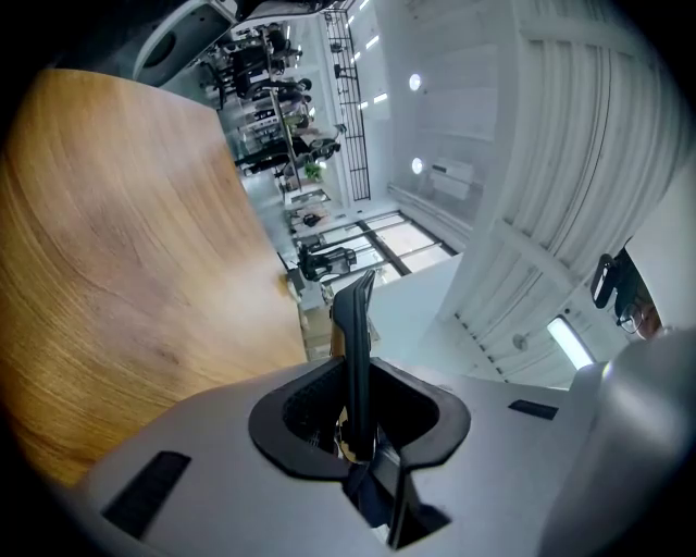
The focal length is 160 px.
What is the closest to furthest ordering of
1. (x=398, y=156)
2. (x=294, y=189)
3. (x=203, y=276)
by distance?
(x=203, y=276) → (x=398, y=156) → (x=294, y=189)

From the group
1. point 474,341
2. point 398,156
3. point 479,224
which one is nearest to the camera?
point 479,224

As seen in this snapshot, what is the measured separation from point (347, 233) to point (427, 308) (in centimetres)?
362.2

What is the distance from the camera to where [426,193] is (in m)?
5.21

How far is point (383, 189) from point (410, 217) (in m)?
1.82

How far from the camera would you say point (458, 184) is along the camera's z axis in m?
3.93

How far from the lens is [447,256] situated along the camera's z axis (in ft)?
14.13

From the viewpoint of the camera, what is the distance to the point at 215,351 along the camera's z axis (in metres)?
0.21

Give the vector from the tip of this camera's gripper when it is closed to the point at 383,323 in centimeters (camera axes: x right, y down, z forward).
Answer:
(54.5, 81.4, 280.8)

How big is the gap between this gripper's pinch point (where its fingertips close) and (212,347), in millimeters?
267

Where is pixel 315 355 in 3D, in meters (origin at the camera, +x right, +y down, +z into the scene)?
(-0.572, 1.226, 2.382)

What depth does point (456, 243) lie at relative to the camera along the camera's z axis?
13.948ft

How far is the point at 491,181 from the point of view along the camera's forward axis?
1.17 m

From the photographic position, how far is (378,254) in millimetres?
4614

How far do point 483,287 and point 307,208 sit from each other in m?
5.31

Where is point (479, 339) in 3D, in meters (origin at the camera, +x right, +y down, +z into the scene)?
(2.098, 1.067, 2.267)

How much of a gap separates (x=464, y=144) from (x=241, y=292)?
555.6cm

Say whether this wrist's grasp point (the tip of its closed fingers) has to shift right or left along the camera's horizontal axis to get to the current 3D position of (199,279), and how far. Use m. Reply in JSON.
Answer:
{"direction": "left", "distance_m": 0.284}

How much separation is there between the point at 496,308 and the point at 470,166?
3.81m

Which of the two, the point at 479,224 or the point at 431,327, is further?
the point at 431,327

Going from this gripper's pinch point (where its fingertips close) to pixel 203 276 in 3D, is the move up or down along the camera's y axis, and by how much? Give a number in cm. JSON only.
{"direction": "up", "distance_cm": 5.2}

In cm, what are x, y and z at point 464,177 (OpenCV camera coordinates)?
(305.0, -268.4, 361.7)

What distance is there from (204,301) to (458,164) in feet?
18.34

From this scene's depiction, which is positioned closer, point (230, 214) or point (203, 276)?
point (203, 276)

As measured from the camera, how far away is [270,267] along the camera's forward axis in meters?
0.69

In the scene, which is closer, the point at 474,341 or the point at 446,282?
the point at 474,341

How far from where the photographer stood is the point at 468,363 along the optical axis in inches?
86.30
